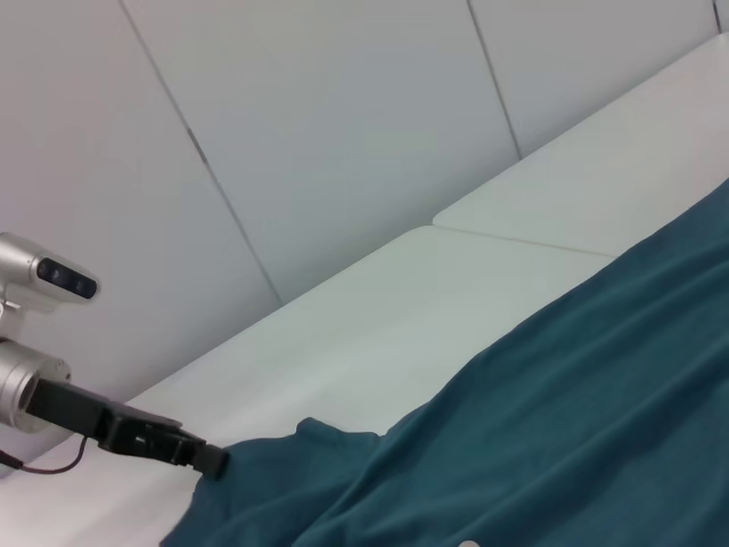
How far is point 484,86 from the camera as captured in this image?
3.005ft

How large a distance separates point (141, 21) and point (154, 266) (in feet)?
0.905

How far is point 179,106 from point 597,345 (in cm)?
54.7

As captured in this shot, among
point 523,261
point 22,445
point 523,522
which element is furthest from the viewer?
point 22,445

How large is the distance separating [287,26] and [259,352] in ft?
1.252

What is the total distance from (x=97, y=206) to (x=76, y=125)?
0.299ft

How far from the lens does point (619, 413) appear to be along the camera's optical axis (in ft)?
1.372

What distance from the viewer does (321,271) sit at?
90.6 centimetres

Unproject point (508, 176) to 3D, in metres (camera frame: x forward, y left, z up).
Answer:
(0.895, -0.178, 0.131)

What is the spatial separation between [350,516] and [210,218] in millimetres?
503

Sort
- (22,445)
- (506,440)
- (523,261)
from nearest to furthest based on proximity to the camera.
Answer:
1. (506,440)
2. (523,261)
3. (22,445)

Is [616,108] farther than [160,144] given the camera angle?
Yes

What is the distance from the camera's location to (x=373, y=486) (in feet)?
1.463

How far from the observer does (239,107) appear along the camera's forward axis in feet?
2.684

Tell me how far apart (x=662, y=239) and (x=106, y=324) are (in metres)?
0.617

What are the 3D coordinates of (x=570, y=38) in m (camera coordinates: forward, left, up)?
(0.938, -0.268, 0.322)

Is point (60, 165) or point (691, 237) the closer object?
point (691, 237)

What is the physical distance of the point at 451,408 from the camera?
19.32 inches

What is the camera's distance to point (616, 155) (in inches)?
31.29

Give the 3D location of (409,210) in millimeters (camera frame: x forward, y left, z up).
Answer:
(925, -52, 89)

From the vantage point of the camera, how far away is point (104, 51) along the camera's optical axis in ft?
2.473

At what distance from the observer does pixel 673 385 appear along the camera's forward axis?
16.38 inches

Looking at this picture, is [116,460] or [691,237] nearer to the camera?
[691,237]
